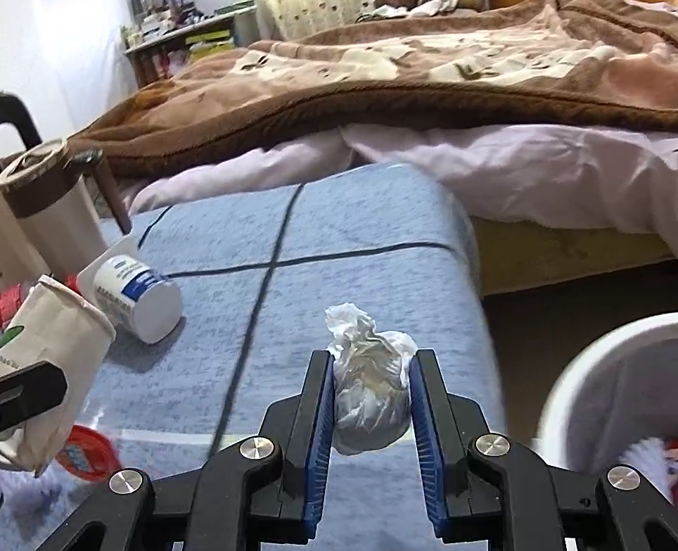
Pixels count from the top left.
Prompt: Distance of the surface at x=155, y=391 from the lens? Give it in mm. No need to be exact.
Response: Somewhere near 252 mm.

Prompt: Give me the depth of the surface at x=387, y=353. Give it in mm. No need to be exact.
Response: The depth is 112 mm.

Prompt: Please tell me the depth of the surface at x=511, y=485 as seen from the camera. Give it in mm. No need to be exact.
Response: 65 mm from the camera.

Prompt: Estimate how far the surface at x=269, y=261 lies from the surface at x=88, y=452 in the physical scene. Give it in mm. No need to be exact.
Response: 199 mm

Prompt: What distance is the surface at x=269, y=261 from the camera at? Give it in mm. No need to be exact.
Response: Its depth is about 340 mm.

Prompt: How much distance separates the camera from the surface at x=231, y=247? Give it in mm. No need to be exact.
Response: About 366 mm.

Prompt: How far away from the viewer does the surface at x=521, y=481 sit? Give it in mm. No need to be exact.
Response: About 66 mm.

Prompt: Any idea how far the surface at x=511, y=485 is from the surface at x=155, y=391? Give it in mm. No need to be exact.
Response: Straight line: 241 mm.

